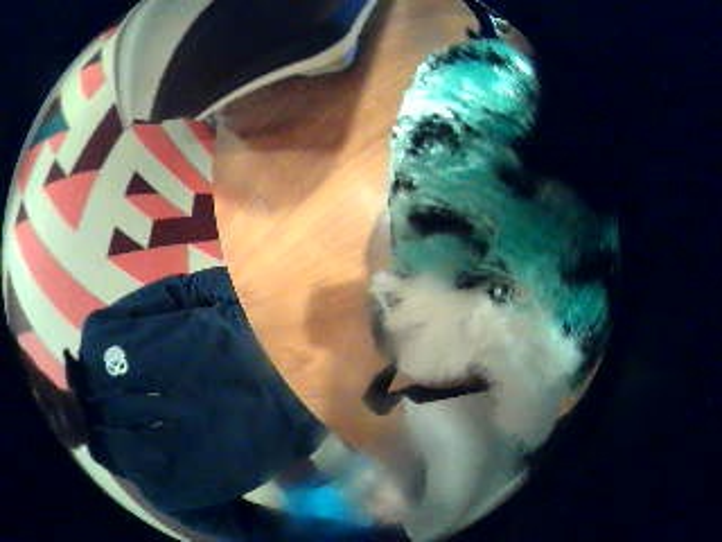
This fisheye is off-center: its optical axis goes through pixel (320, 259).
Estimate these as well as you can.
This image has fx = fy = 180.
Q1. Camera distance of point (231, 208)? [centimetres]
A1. ~14.6 centimetres

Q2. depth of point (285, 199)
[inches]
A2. ~4.2 inches

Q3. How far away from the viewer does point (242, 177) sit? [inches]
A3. ~5.3 inches

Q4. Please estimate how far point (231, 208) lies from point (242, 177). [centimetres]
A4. ~3.1 centimetres

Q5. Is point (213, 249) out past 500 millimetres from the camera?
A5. yes

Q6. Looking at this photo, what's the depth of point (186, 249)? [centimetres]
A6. ~100.5 centimetres

